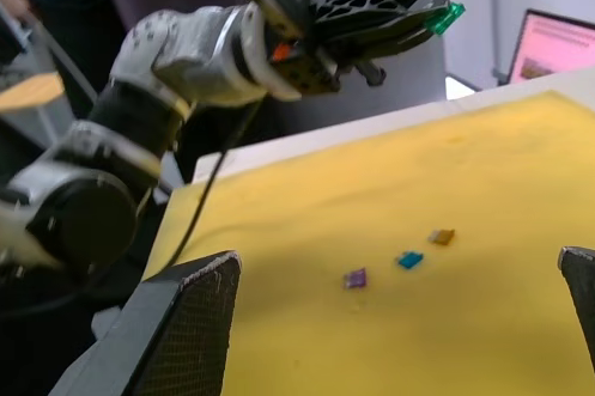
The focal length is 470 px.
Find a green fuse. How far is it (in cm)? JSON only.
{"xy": [439, 23], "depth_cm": 26.1}
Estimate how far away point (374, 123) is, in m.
0.703
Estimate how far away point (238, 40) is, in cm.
31.8
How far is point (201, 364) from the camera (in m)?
0.079
